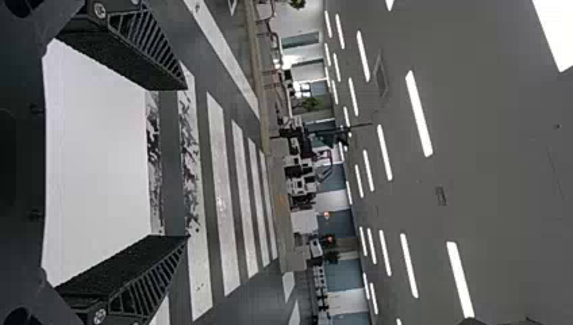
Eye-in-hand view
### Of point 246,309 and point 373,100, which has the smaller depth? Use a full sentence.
Checking point 246,309 against point 373,100, the one with less depth is point 246,309.

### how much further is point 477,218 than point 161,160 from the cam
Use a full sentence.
From the camera, point 477,218 is more distant than point 161,160 by 0.91 m.

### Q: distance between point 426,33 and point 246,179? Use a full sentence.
The direct distance between point 426,33 and point 246,179 works out to 3.19 m.

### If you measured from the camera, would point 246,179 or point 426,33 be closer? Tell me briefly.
Depth-wise, of point 246,179 and point 426,33, the nearer is point 426,33.

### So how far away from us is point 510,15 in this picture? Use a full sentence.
The distance from the camera to point 510,15 comes out to 2.19 m.

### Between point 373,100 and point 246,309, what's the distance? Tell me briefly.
distance from point 373,100 to point 246,309 is roughly 5.11 m

